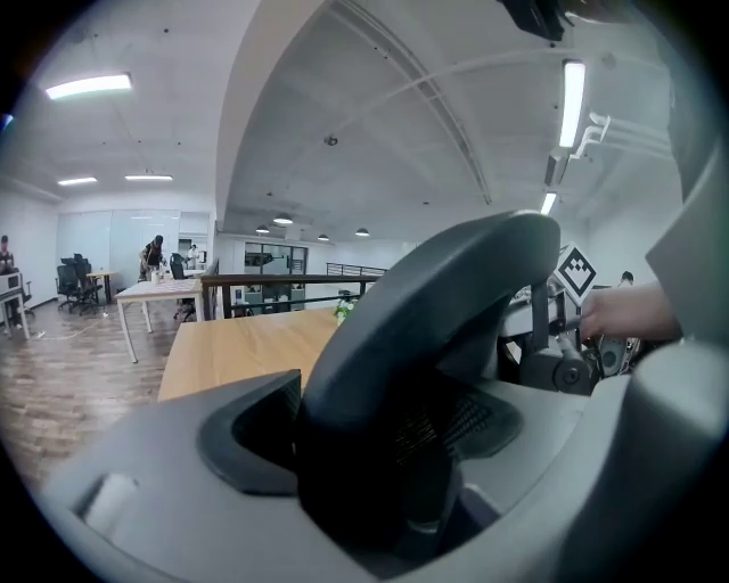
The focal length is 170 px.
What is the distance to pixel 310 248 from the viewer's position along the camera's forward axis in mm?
7965

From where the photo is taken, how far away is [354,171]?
388.6cm

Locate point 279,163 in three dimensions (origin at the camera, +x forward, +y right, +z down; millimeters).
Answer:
(3363, -2063, -3049)

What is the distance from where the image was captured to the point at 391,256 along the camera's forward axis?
23.614 ft

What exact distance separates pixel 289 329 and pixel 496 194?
232.33 inches

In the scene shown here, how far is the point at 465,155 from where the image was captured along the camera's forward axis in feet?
8.405

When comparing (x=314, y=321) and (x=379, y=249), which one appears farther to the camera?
(x=379, y=249)

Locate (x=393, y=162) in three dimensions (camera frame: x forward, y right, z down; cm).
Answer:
(343.6, 66.3, -295.1)

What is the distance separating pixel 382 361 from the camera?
7.4cm

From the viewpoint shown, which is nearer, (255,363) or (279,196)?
(255,363)

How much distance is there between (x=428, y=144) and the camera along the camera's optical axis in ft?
8.659

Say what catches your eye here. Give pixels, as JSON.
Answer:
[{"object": "flower bouquet", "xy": [341, 304]}]

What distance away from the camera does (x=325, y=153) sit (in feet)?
10.324

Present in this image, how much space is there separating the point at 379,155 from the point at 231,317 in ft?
13.196

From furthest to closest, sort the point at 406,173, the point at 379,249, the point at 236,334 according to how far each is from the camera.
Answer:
the point at 379,249 → the point at 406,173 → the point at 236,334

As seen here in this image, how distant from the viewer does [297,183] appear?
4415mm

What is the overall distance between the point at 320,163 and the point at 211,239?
12.781ft

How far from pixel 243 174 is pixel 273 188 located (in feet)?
3.520
